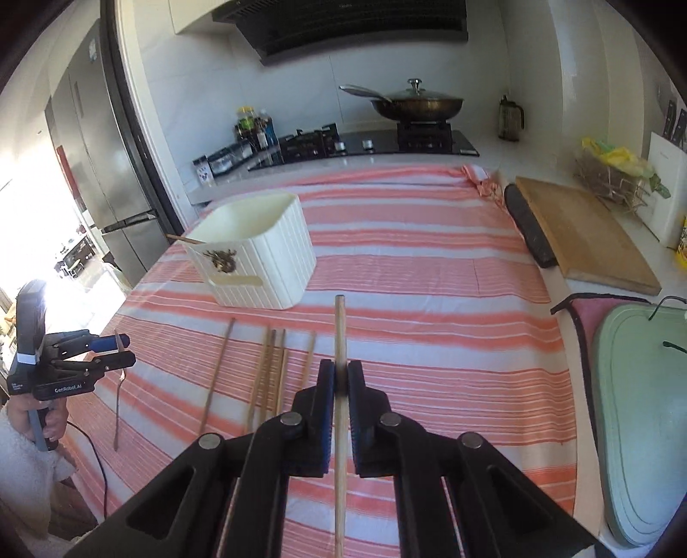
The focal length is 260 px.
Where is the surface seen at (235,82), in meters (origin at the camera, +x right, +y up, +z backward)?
(-0.512, 1.061, -0.908)

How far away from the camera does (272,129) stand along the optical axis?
1.084 metres

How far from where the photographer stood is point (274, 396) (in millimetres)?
276

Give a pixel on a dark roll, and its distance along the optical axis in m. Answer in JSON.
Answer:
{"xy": [530, 232], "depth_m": 0.333}

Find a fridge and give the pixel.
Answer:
[99, 172]

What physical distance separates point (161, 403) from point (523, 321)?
48.6cm

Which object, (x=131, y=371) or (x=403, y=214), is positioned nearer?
(x=131, y=371)

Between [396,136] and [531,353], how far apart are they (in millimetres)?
888

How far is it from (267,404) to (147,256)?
4.270 ft

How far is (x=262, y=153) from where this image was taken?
104.5 cm

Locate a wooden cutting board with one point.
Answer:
[580, 232]

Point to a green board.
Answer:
(644, 421)

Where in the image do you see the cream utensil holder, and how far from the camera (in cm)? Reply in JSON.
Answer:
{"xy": [258, 258], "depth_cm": 30.8}

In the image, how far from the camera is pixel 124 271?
1.389m

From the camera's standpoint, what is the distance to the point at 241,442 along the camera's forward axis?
0.207ft

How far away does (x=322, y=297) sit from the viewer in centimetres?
37.7

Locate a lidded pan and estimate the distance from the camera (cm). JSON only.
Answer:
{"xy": [417, 103], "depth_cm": 59.3}

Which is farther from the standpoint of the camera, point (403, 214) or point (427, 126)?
point (427, 126)

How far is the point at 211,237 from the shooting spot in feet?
1.267

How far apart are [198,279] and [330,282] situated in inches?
11.08

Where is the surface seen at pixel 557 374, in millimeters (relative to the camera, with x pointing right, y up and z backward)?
(247, -88, -212)

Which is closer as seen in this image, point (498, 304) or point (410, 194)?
point (498, 304)

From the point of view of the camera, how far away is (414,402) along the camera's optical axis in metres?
0.245
